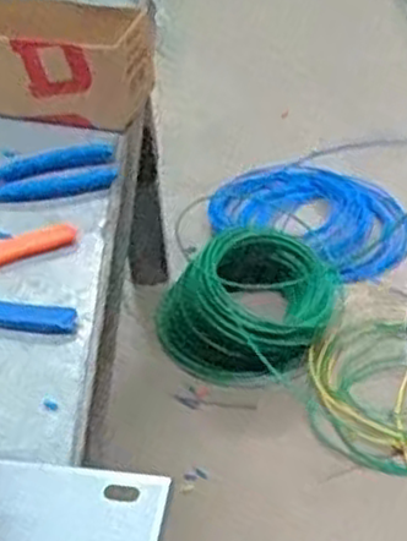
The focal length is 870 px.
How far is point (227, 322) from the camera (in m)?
1.068
